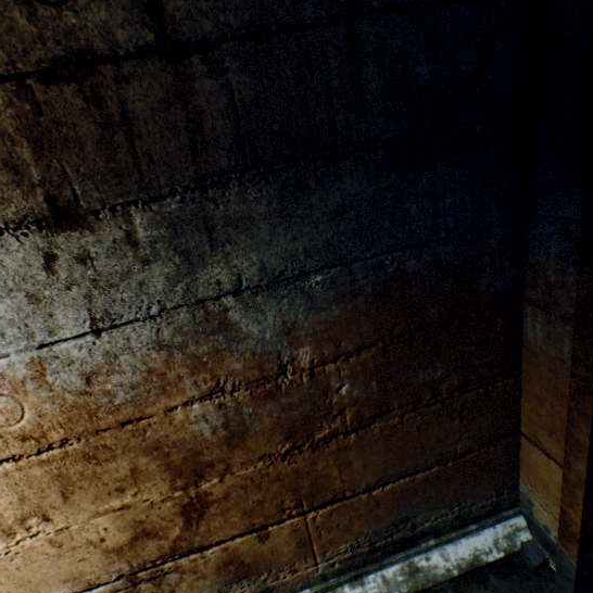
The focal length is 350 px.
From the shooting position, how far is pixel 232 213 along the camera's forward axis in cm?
102

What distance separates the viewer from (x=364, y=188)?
43.0 inches

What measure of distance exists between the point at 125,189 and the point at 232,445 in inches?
36.5

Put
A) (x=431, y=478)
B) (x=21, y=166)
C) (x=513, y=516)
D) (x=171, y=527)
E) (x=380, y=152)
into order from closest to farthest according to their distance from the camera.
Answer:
(x=21, y=166), (x=380, y=152), (x=171, y=527), (x=431, y=478), (x=513, y=516)

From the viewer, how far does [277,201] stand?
104cm

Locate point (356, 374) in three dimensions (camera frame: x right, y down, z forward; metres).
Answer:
(0.22, 0.29, 1.29)

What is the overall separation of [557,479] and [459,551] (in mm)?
586

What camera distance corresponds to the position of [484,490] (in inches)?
65.5

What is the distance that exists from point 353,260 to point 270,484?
921 millimetres

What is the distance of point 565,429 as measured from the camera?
1.31 metres

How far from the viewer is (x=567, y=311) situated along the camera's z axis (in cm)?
120

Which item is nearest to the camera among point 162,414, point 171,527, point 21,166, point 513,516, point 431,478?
point 21,166

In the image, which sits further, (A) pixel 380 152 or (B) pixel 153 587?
(B) pixel 153 587

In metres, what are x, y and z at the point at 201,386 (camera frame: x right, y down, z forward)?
(-0.32, 0.30, 1.16)

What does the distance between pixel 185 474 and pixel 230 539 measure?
38cm

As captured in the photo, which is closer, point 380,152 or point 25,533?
point 380,152

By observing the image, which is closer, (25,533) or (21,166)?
(21,166)

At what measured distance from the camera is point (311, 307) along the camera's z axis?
3.84 ft

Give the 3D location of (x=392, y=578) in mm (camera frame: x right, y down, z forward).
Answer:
(438, 1293, 1622)

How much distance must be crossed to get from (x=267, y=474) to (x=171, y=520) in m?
0.39

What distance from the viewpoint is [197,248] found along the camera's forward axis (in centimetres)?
102

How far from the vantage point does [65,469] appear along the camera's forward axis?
1132 millimetres

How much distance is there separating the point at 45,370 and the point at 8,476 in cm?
40
